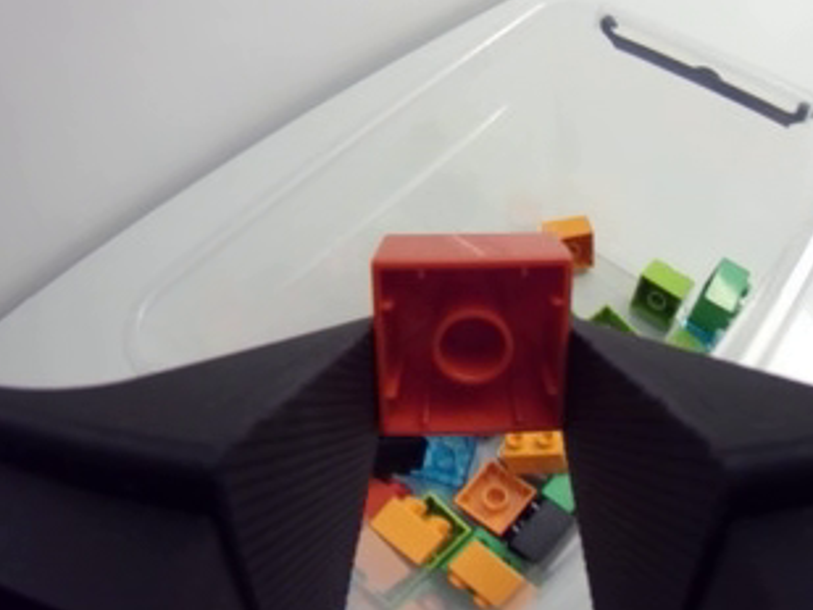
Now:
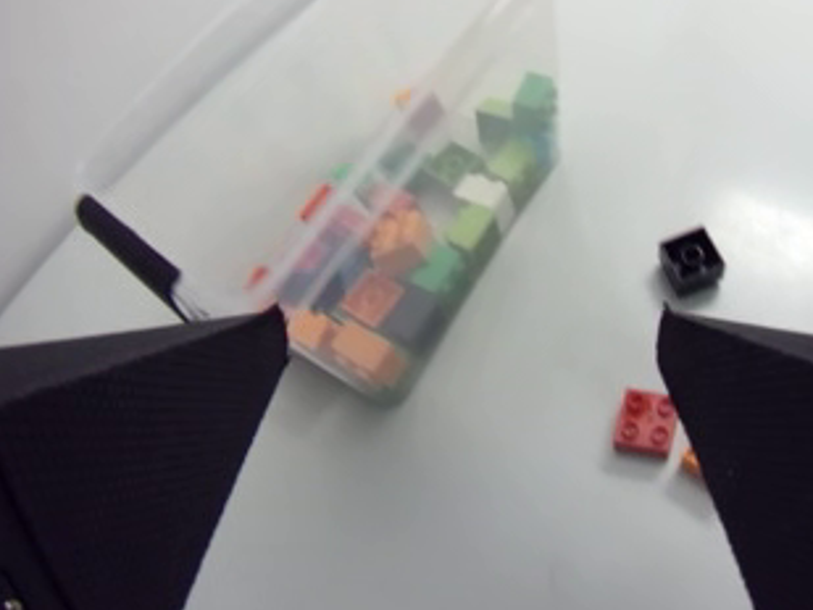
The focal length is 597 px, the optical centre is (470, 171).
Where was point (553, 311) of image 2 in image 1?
hidden
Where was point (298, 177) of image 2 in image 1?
hidden
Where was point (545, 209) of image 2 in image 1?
hidden
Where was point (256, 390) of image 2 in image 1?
on the gripper
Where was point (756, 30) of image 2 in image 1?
out of view
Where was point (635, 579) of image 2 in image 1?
out of view
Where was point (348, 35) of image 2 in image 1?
[518, 150]
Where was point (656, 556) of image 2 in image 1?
out of view
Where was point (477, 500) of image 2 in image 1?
out of view
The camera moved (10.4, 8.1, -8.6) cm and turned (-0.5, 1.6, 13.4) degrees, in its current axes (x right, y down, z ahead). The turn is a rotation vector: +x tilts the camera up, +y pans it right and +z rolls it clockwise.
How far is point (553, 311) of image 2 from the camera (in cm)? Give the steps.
Same point in image 1: hidden, so can't triangulate
Depth by eye ≈ 36.2 cm
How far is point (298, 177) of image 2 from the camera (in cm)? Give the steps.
Same point in image 1: hidden, so can't triangulate
Depth by eye ≈ 41.7 cm
